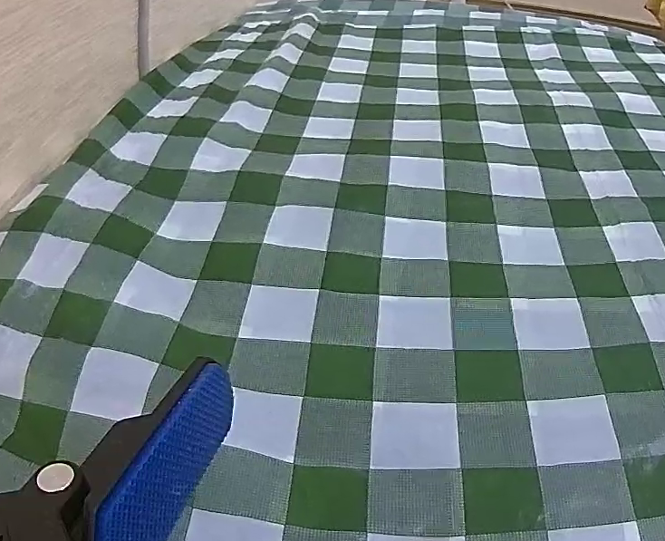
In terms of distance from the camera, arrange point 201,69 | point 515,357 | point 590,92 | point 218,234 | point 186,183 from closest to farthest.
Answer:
point 515,357 < point 218,234 < point 186,183 < point 590,92 < point 201,69

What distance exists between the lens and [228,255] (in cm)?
28.0

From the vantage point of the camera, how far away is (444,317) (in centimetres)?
24.5

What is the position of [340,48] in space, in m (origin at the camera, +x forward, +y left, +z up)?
(0.491, -0.002, 0.204)

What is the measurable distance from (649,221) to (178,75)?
367 millimetres

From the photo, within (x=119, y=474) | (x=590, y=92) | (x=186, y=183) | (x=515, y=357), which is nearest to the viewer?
(x=119, y=474)

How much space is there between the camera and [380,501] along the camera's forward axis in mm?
183

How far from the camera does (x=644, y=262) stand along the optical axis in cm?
25.6

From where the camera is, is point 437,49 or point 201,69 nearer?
point 201,69

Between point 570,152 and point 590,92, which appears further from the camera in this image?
point 590,92

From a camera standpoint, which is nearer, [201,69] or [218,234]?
[218,234]

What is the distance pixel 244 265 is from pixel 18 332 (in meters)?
0.117

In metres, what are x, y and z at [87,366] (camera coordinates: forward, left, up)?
(0.218, 0.105, -0.042)

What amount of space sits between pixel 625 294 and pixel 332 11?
45.9cm

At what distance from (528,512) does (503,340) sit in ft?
0.268

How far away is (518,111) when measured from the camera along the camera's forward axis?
38.3 centimetres

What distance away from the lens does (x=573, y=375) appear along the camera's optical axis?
214 millimetres

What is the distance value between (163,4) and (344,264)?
0.315 meters

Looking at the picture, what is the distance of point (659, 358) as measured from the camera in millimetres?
212

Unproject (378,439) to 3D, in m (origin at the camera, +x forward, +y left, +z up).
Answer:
(0.202, -0.015, -0.063)

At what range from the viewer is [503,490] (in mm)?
181

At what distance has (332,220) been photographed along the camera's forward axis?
29.8 centimetres

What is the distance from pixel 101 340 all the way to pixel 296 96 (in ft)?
0.833
